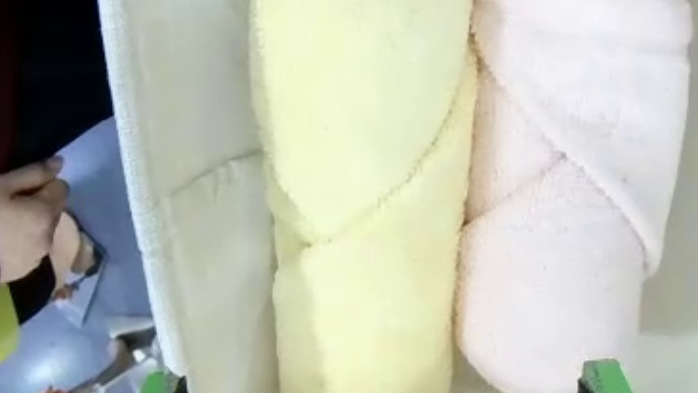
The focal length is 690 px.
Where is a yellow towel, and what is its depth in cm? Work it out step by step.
Position in the image: (359, 182)
Edges: (267, 197), (466, 197)
Size in the image = 466 − 267 = 199 px
Actual size ≈ 6.7 cm
Depth = focal length × actual size ÷ size in the image = 690 × 6.7 ÷ 199 = 23.2 cm
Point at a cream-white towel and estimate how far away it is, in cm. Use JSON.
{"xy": [576, 88], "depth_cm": 21.2}
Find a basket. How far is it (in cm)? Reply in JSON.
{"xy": [138, 103], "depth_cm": 19.4}
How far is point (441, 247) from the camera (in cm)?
23.5
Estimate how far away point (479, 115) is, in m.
0.228
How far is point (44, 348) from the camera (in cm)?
187.6
